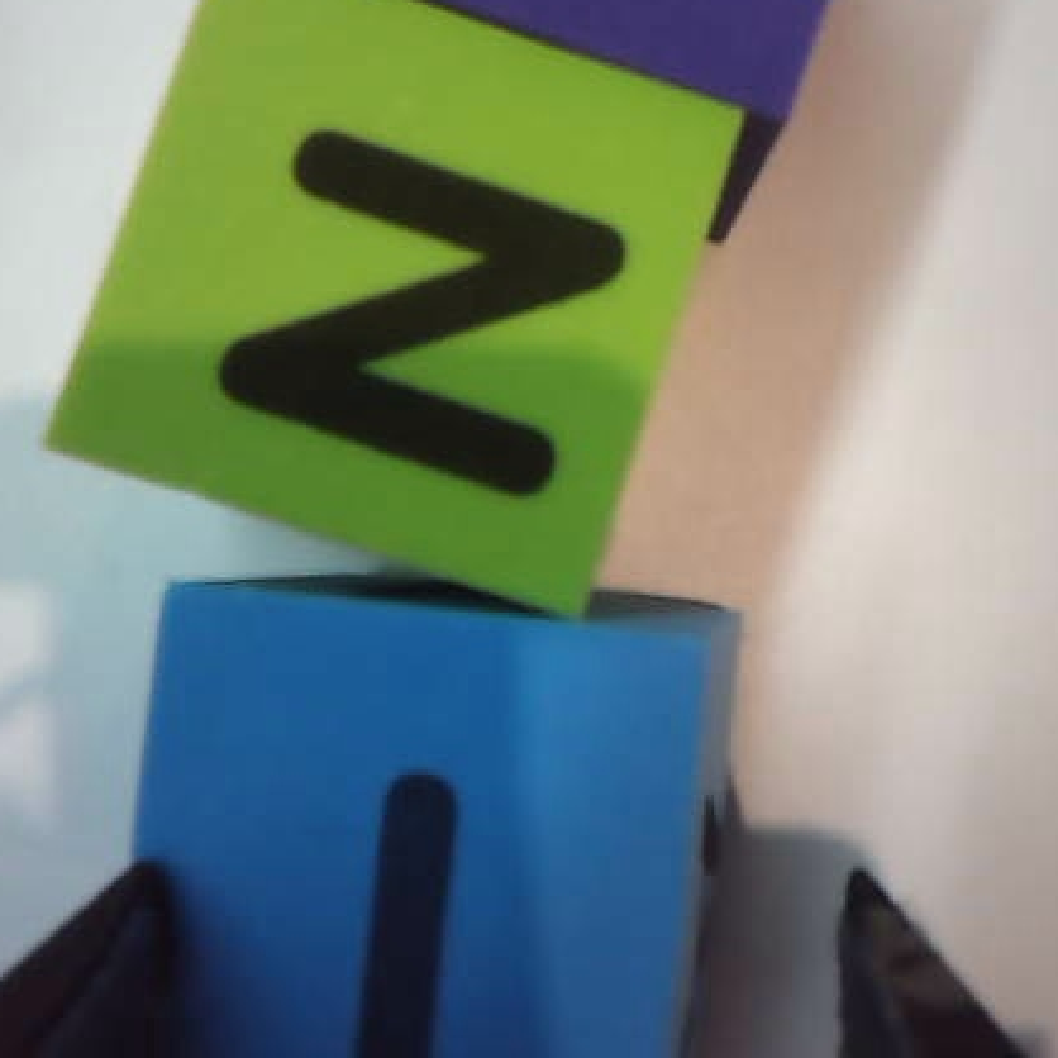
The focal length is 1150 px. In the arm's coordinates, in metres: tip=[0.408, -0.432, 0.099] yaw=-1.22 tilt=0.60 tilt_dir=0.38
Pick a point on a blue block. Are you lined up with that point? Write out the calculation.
Blue block: at (429, 818)
Going straight down, the gripper lands at: (502, 902)
Error right in the picture ≈ -0.006 m
Error up in the picture ≈ 0.007 m
Picture right, in the arm's axes = (cos(yaw), sin(yaw)) = (cos(-1.22), sin(-1.22)) = (0.344, -0.939)
Picture up, in the arm's axes = (-sin(yaw), cos(yaw)) = (0.939, 0.344)
Move = error right × picture right + error up × picture up = -0.006 × (0.344, -0.939) + 0.007 × (0.939, 0.344) = (0.005, 0.008) m
Target = tip + move = (0.408, -0.432) + (0.005, 0.008) = (0.413, -0.424) m
Distance to move = √(0.005² + 0.008²) = 0.009 m
Lined up (within 0.02 m)? 0.009 < 0.02, so yes
